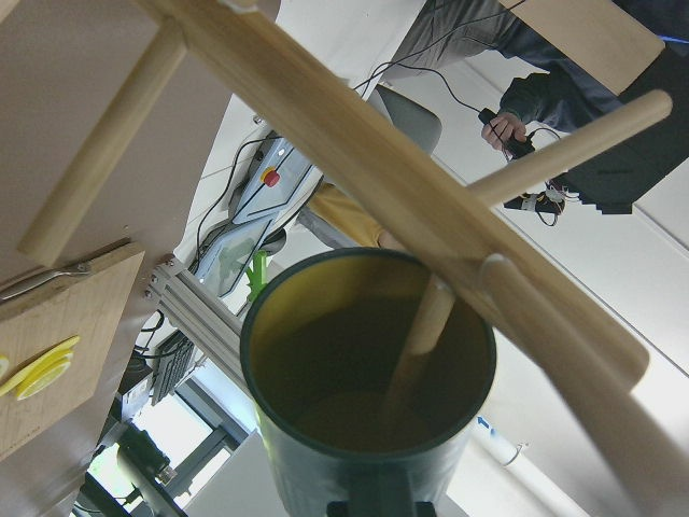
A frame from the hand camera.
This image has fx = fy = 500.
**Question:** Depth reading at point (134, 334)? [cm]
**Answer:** Estimated at 70.7 cm.

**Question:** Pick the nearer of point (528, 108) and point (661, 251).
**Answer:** Looks like point (528, 108).

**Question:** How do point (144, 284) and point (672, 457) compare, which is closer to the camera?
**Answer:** Point (672, 457) is the nearer one.

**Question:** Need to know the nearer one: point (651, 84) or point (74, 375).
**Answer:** Going with point (74, 375).

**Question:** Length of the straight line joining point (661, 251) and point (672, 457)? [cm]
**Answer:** Looks like 250.6 cm.

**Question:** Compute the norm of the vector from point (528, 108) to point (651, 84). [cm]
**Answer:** Just about 36.2 cm.

